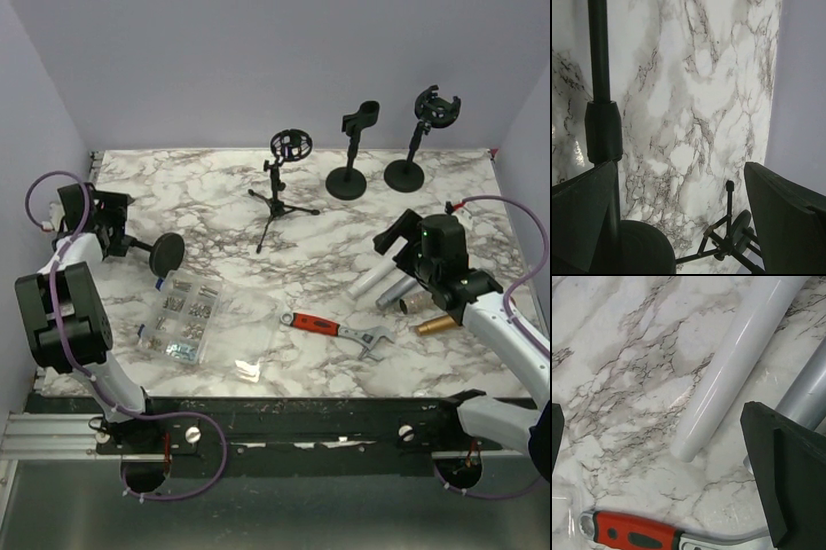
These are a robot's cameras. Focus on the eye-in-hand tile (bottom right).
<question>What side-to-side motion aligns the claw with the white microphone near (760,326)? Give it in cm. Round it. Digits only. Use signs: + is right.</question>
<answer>8</answer>
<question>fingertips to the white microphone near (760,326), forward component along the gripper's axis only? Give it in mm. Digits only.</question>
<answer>98</answer>
